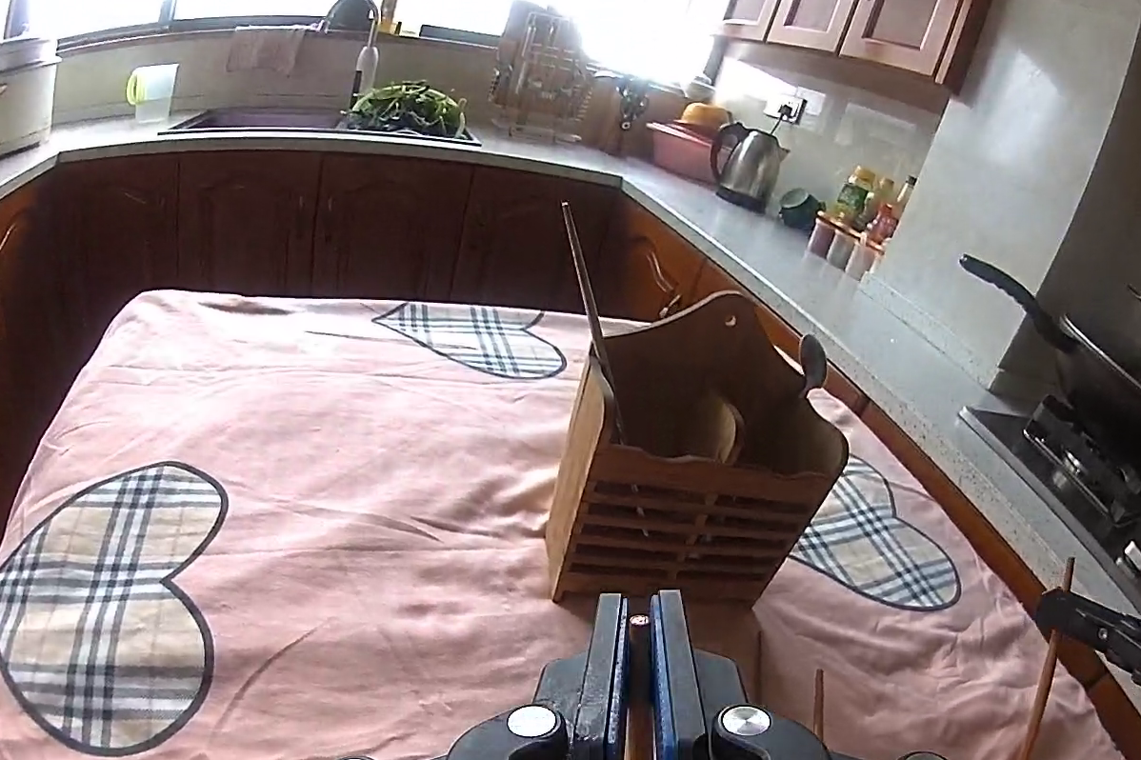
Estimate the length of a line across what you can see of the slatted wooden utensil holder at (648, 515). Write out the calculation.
Real size ≈ 18.1 cm
Edge pixels: (695, 597), (699, 303)
Size in pixels = sqrt((699 - 695)^2 + (597 - 303)^2) = 294 px
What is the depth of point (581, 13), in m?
1.413
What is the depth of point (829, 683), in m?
0.349
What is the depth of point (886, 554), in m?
0.474
